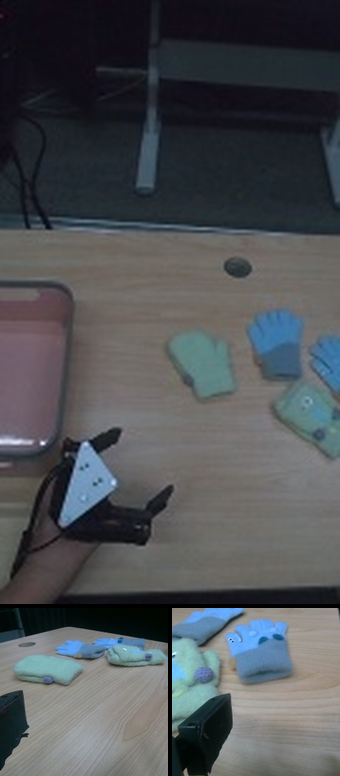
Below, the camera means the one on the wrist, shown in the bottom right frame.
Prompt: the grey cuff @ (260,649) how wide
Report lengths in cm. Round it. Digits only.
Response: 6

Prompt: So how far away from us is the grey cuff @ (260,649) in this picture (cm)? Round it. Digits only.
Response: 18

